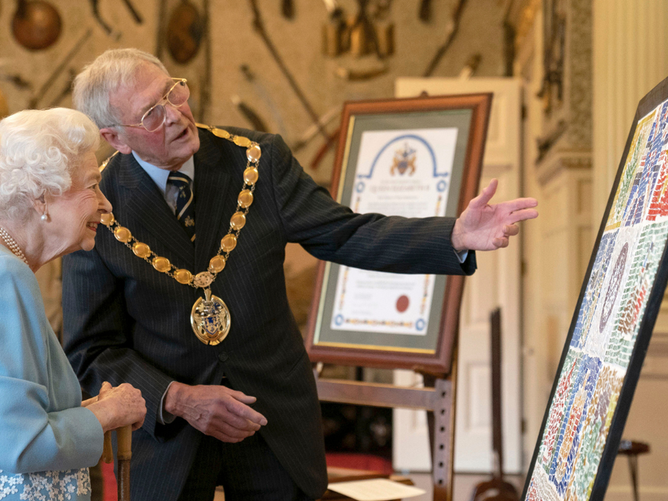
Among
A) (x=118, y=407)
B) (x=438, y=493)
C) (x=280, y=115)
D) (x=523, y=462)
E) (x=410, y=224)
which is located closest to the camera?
(x=118, y=407)

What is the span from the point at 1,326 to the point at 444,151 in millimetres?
1956

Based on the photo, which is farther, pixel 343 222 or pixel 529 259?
pixel 529 259

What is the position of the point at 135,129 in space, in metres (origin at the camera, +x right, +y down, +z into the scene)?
(-0.43, -0.26, 1.67)

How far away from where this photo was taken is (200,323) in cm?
164

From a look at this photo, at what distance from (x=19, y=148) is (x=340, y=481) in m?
1.60

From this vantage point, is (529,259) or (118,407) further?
(529,259)

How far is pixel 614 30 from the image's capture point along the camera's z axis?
369 cm

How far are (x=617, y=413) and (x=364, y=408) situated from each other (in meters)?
4.82

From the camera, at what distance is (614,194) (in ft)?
4.46

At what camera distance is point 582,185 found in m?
4.17

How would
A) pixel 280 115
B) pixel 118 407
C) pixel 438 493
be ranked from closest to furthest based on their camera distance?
pixel 118 407
pixel 438 493
pixel 280 115

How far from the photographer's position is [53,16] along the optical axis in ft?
21.6

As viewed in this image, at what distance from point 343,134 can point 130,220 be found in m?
1.47

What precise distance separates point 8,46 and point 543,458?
21.4 ft

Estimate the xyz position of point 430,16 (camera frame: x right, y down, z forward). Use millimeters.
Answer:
(806, -1947, 6417)

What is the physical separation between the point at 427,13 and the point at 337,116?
1138 millimetres

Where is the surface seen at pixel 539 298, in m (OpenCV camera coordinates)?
(1.30, 0.30, 4.89)

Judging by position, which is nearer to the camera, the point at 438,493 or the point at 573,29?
the point at 438,493

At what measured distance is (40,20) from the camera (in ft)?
21.6

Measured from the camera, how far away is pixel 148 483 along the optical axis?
1618 millimetres

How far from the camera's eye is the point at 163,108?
1656mm

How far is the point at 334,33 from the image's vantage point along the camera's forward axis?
6.47 metres
